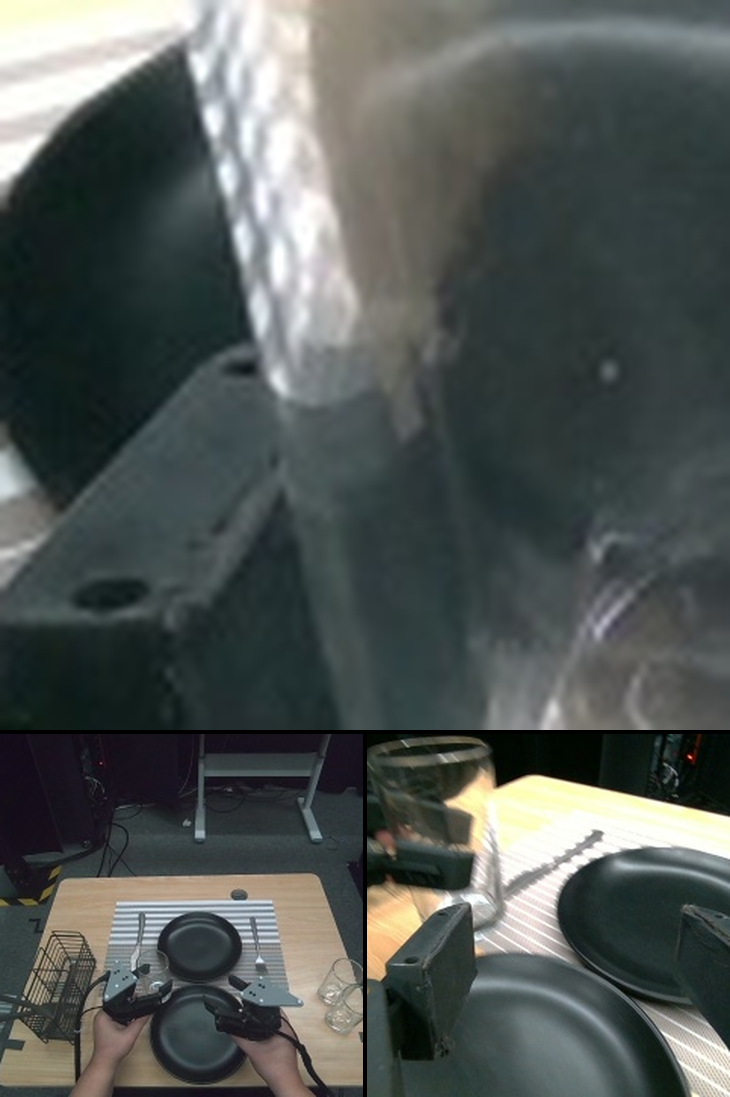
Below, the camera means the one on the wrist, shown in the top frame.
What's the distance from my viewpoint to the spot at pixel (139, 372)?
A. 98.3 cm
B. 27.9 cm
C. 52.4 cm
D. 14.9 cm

B. 27.9 cm

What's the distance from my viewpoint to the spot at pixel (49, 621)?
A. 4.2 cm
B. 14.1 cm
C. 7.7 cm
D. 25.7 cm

C. 7.7 cm

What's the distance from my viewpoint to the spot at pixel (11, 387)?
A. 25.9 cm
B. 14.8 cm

A. 25.9 cm

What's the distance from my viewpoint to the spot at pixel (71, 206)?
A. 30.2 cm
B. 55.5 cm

A. 30.2 cm

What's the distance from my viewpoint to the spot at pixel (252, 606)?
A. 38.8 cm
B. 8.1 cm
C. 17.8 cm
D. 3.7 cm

B. 8.1 cm

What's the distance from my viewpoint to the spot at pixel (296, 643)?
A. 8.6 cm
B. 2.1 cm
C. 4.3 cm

A. 8.6 cm

